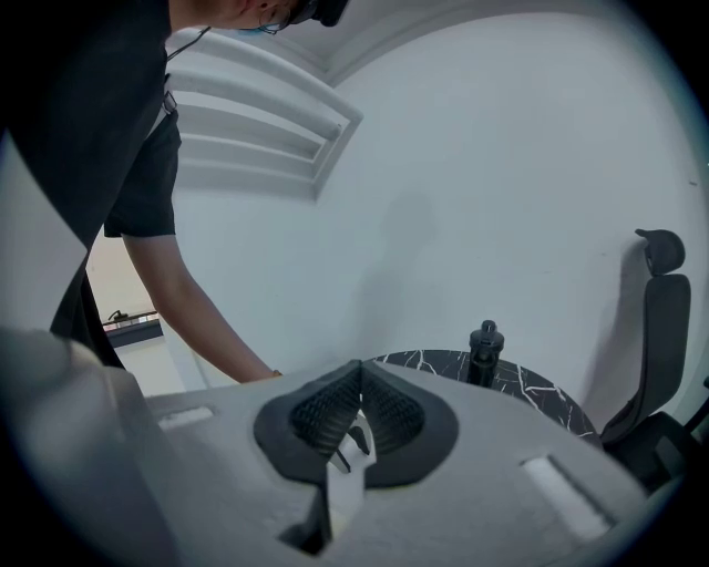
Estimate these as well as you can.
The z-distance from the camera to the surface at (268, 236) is 1027 millimeters.
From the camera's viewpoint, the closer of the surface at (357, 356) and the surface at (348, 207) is the surface at (348, 207).
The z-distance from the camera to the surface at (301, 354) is 1244 millimeters.
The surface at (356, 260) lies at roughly 1089 millimeters from the camera.
